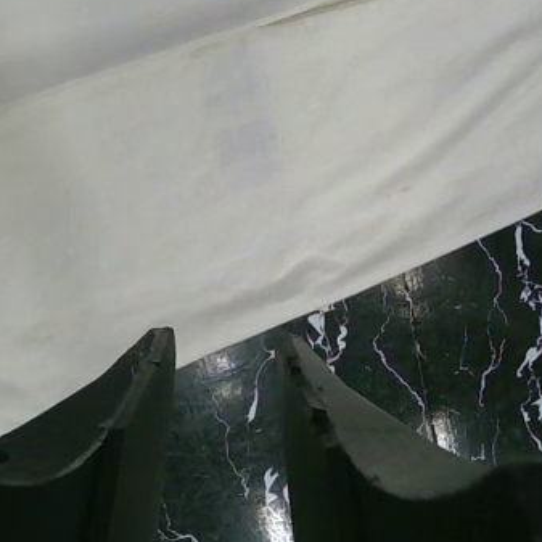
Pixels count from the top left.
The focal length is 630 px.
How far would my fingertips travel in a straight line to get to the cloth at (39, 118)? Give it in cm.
It's 15.8 cm.
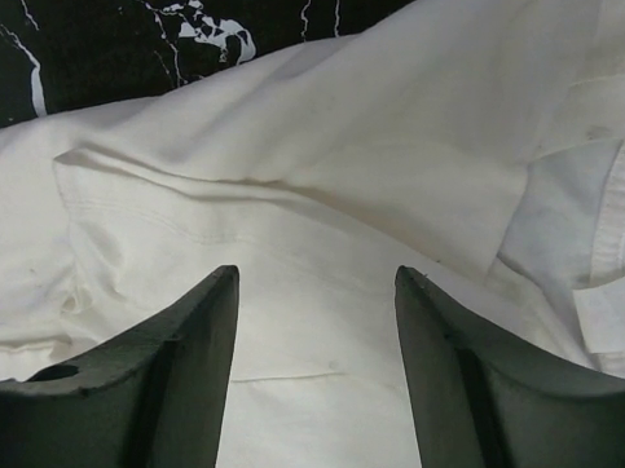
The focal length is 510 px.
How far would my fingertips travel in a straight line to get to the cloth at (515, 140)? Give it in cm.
It's 8.2 cm.
